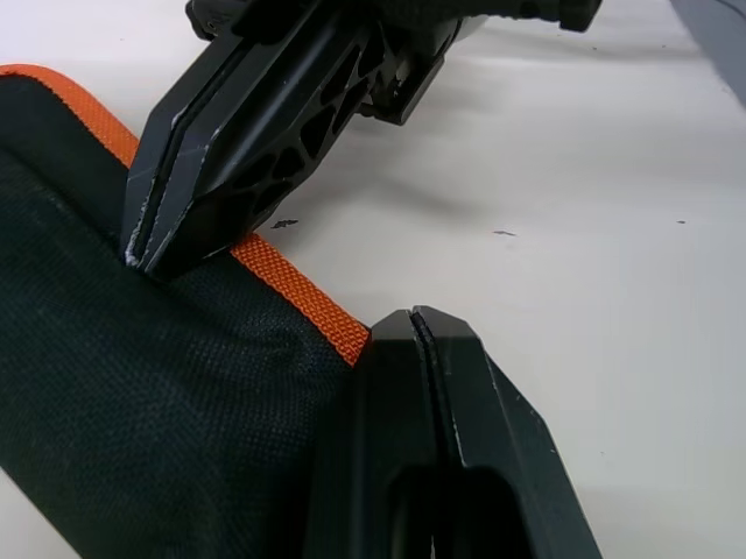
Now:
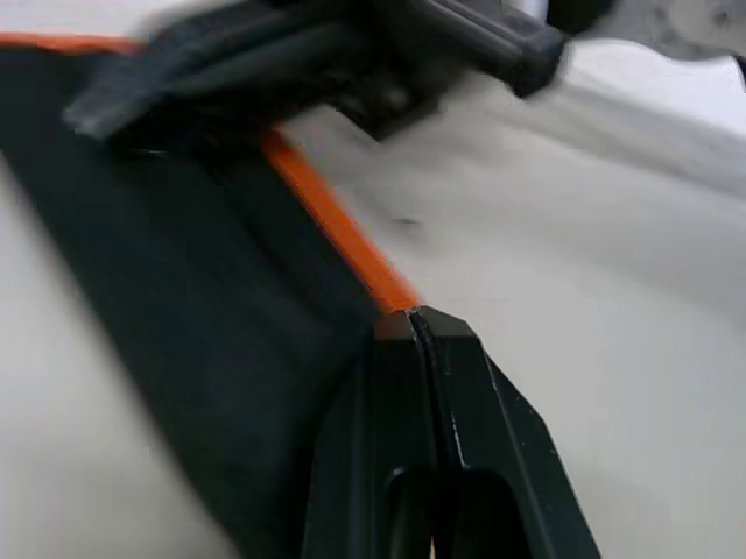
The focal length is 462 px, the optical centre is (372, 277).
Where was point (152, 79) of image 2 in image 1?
moved
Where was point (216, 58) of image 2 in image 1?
moved
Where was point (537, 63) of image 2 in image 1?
moved
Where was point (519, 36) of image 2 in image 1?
out of view
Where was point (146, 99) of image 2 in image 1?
moved
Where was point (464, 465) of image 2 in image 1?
on the gripper
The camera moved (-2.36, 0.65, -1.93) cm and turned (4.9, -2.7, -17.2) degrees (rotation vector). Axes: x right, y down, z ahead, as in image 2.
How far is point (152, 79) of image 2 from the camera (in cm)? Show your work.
Same point in image 1: it moved, so can't triangulate
Depth by eye ≈ 9.1 cm
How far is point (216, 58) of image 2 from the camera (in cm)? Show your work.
Same point in image 1: it moved, so can't triangulate
Depth by eye ≈ 9.6 cm
